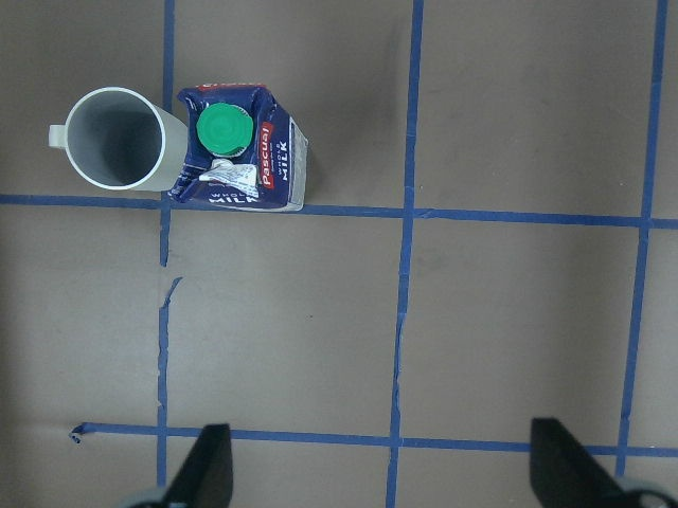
The milk at (x=244, y=155) has a depth from the camera of 30.8 centimetres.
Pixel (x=373, y=184) has a depth from the camera of 49.8 centimetres.
Pixel (x=318, y=213) has a depth from the camera of 50.2 centimetres.
